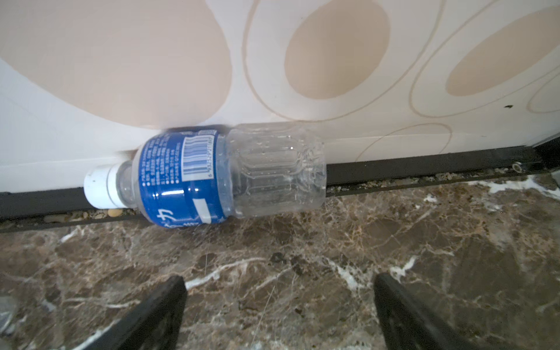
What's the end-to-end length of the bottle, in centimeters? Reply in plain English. A ruler laid along the bottle would read about 16.1 centimetres.
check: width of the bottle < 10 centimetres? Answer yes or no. Yes
